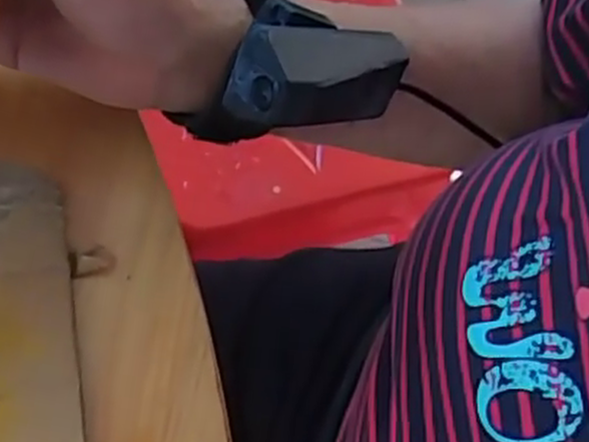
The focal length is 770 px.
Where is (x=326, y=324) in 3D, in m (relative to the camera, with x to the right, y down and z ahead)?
(0.018, 0.063, 0.494)

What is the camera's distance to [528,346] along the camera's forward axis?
0.261m

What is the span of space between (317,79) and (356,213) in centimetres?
44.1

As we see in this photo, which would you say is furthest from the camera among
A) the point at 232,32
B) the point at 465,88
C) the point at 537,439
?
the point at 465,88

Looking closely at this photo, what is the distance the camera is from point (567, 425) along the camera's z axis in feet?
0.813

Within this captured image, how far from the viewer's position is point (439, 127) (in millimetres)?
348

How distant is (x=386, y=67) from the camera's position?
285 mm

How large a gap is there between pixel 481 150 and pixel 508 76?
0.118 ft

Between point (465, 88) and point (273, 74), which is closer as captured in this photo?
point (273, 74)

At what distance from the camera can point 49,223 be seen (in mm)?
280

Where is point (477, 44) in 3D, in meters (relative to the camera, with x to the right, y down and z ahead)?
(0.078, -0.078, 0.349)

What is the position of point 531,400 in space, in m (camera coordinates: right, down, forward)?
(0.070, 0.053, 0.255)

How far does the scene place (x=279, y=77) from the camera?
249 millimetres

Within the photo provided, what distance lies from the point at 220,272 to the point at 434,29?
0.852ft

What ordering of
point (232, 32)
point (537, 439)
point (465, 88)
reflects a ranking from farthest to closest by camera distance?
point (465, 88), point (232, 32), point (537, 439)

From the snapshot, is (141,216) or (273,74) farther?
(141,216)

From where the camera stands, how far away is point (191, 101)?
0.298m

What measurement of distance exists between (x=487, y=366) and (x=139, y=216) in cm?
13.1

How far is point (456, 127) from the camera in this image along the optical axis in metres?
0.350

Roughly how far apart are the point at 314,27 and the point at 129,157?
0.087 m

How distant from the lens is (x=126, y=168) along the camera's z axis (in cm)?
29.8

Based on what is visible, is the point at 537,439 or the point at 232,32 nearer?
the point at 537,439

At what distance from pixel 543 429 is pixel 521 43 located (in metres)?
0.179
